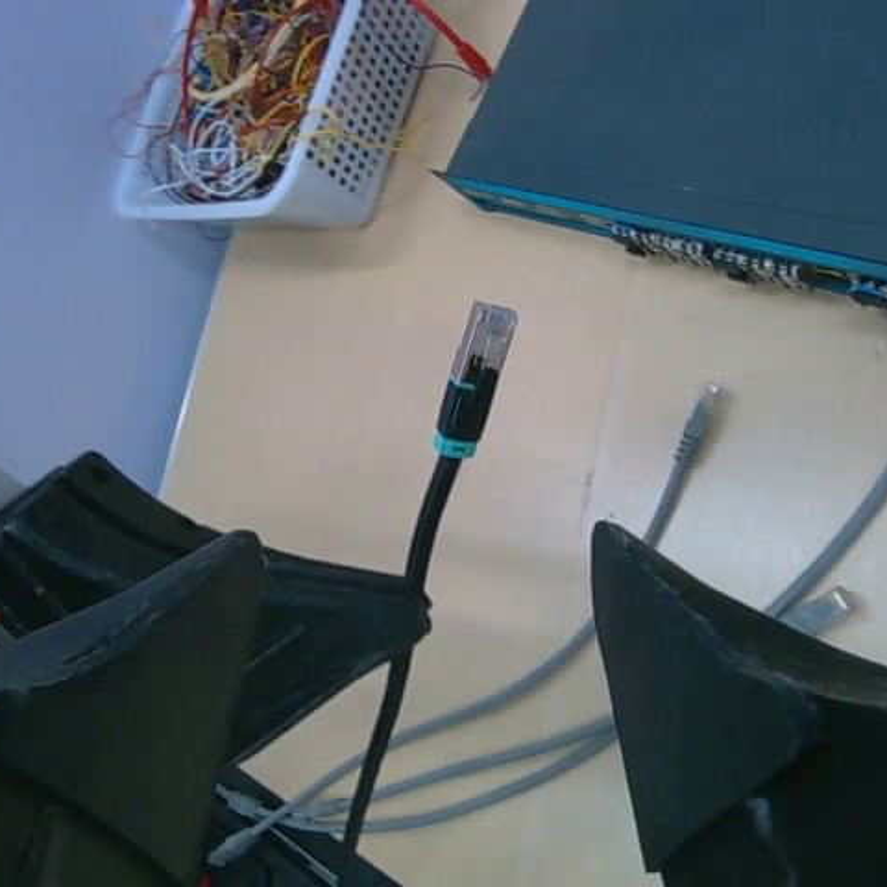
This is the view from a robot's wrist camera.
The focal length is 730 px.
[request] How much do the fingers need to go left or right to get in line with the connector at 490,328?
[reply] right: 1.6 cm
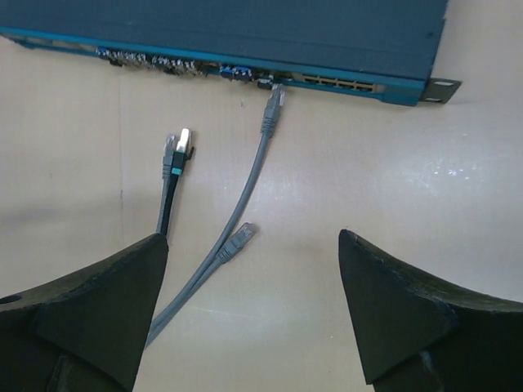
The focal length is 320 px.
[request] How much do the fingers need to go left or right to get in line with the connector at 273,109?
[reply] right: 1.5 cm
